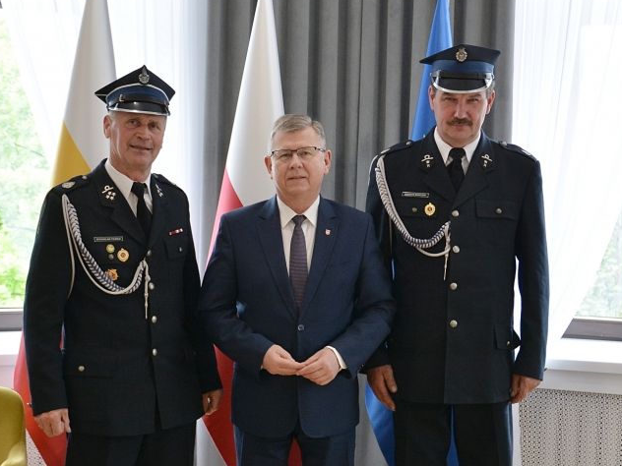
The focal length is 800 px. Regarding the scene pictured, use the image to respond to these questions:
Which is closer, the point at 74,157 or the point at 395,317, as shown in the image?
the point at 395,317

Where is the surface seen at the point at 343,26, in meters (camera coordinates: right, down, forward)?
(0.13, -0.83, 3.20)

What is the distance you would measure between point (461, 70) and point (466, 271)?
569mm

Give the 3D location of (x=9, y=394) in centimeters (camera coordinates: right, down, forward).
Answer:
(-86, 46, 231)

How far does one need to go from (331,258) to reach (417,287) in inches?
10.8

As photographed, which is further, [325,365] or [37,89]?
[37,89]

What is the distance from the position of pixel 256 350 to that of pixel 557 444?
151 cm

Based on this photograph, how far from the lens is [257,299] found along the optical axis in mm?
2194

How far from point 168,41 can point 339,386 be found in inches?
64.5

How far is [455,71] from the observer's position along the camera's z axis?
2251 millimetres

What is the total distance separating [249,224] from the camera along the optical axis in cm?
225

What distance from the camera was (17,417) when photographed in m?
2.29

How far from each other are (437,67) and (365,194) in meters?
0.96

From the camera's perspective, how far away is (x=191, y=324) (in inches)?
90.2

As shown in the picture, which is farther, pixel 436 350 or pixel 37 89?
pixel 37 89

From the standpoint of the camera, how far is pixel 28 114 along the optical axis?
136 inches

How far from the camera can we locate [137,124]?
218cm

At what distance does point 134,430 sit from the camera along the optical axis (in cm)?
208

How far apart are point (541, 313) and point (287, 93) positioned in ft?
4.62

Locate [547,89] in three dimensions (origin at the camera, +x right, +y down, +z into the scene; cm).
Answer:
(89, -54, 297)

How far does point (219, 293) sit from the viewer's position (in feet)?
7.21
